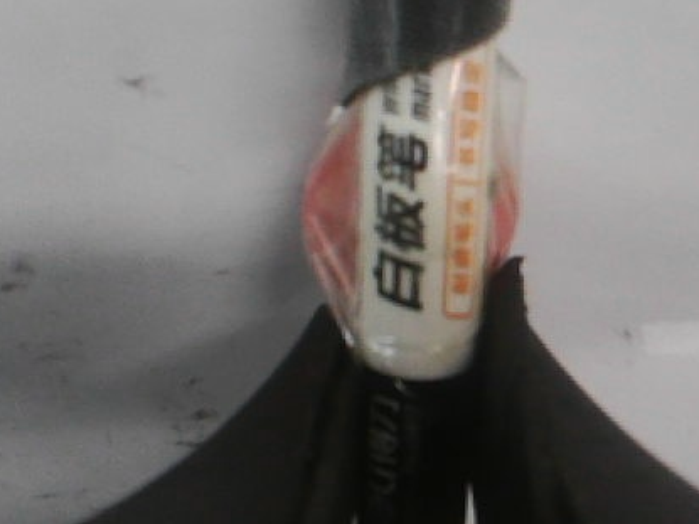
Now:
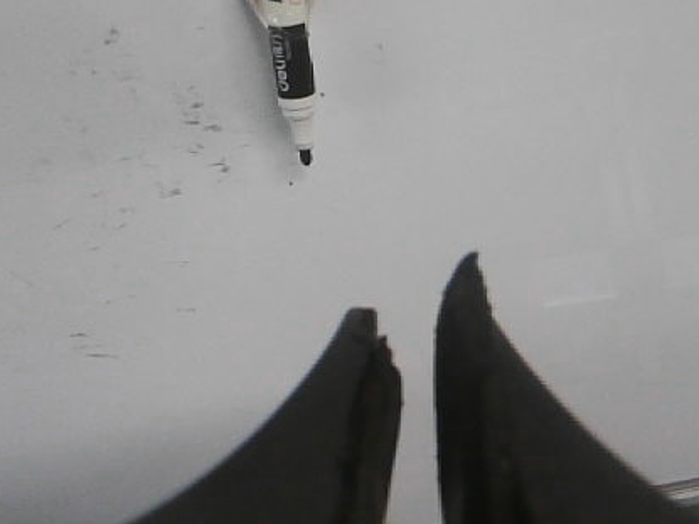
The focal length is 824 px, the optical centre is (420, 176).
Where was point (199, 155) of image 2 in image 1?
hidden
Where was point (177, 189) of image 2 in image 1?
out of view
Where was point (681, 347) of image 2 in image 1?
out of view
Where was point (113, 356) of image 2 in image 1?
out of view
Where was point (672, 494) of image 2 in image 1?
out of view
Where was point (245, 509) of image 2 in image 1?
on the gripper
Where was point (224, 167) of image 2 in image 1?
out of view
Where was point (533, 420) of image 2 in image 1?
on the gripper
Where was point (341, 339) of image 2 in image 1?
on the gripper
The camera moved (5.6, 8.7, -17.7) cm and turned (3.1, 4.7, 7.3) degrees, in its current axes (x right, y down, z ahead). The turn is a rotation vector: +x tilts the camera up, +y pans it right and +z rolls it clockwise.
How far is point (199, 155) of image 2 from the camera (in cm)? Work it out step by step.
Match in image 1: hidden, so can't triangulate
Estimated depth ≈ 33.6 cm
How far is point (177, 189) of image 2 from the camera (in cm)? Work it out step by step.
Match in image 1: out of view, so can't triangulate
Estimated depth ≈ 34.0 cm
